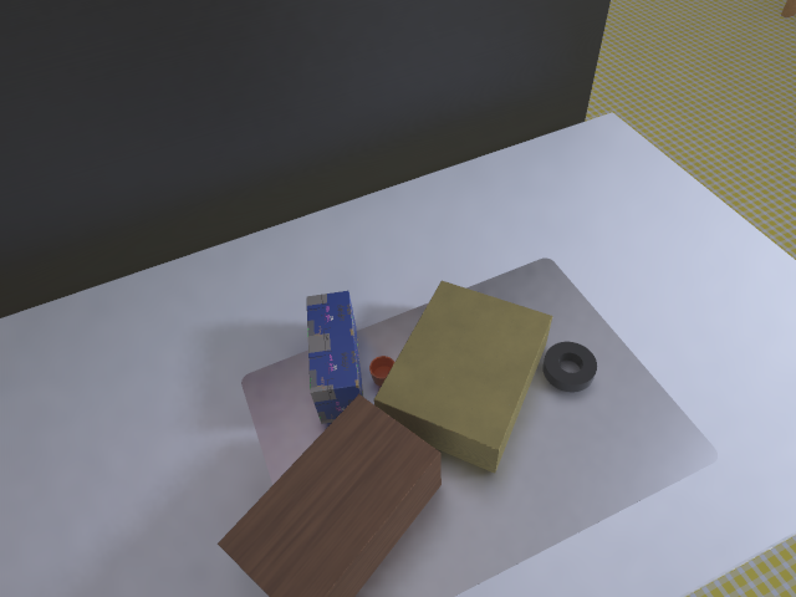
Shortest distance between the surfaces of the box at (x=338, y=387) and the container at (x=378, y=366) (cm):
1.3
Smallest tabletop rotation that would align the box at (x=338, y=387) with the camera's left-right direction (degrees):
83
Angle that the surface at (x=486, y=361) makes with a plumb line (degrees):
90
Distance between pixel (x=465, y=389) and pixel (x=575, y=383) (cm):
15.7
